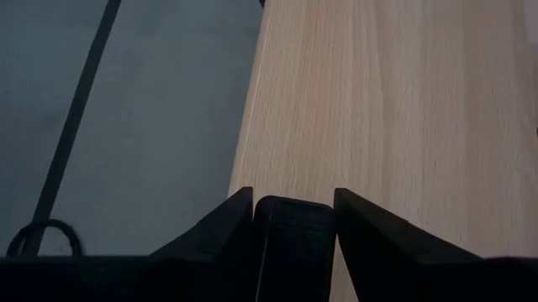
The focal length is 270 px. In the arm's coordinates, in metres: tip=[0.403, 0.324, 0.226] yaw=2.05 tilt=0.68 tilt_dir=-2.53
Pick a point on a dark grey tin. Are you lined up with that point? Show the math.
Dark grey tin: at (293, 244)
Where the gripper would land, going straight down: (295, 200)
Offset right in the picture ≈ -0.001 m
Offset up in the picture ≈ -0.017 m
Picture right, in the arm's axes = (cos(yaw), sin(yaw)) = (cos(2.05), sin(2.05)) = (-0.461, 0.887)
Picture up, in the arm's axes = (-sin(yaw), cos(yaw)) = (-0.887, -0.461)
Move = offset right × picture right + offset up × picture up = -0.001 × (-0.461, 0.887) + (-0.017) × (-0.887, -0.461) = (0.016, 0.007) m
Target = tip + move = (0.403, 0.324) + (0.016, 0.007) = (0.419, 0.331) m
Length of the move = √(0.016² + 0.007²) = 0.017 m
Lined up (within 0.02 m)? 0.017 < 0.02, so yes
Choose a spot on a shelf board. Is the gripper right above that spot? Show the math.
Shelf board: at (378, 118)
Where the gripper would land, going straight down: (295, 200)
Offset right in the picture ≈ 0.055 m
Offset up in the picture ≈ 0.063 m
Picture right, in the arm's axes = (cos(yaw), sin(yaw)) = (cos(2.05), sin(2.05)) = (-0.461, 0.887)
Picture up, in the arm's axes = (-sin(yaw), cos(yaw)) = (-0.887, -0.461)
Move = offset right × picture right + offset up × picture up = 0.055 × (-0.461, 0.887) + 0.063 × (-0.887, -0.461) = (-0.081, 0.020) m
Target = tip + move = (0.403, 0.324) + (-0.081, 0.020) = (0.322, 0.344) m
Length of the move = √((-0.081)² + 0.020²) = 0.083 m
Lined up (within 0.02 m)? 0.083 ≥ 0.02, so no
